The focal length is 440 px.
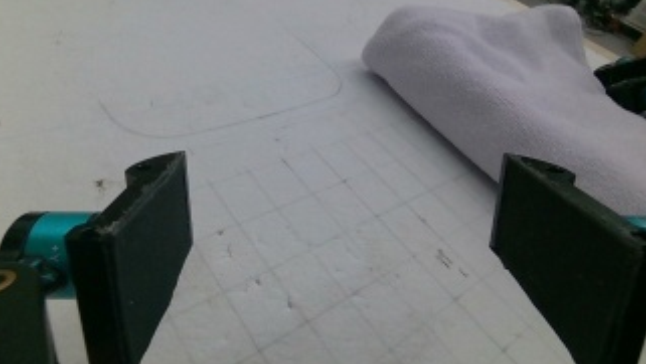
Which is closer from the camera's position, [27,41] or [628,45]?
[27,41]

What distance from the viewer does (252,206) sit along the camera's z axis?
18.3 cm

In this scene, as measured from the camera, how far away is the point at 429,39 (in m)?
0.246

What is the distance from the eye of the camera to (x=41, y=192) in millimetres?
159

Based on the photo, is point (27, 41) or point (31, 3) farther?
point (31, 3)

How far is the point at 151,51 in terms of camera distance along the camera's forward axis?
0.244m

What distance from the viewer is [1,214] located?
0.484 feet

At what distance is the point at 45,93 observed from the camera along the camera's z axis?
0.195 m

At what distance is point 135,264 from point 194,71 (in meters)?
0.193

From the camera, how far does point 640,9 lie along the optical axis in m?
2.963

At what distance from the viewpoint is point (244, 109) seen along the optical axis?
8.96 inches

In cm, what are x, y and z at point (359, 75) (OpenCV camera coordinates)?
(2.4, -7.1, 28.8)

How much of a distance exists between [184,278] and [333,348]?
56 millimetres

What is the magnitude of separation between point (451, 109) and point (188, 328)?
17.4 centimetres

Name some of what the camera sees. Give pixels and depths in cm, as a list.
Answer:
- towel (518, 107): 22.3 cm

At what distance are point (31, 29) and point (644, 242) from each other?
0.281 m

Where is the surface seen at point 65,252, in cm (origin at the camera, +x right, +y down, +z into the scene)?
(-4.0, 1.1, 6.5)

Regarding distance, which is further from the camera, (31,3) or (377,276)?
(31,3)
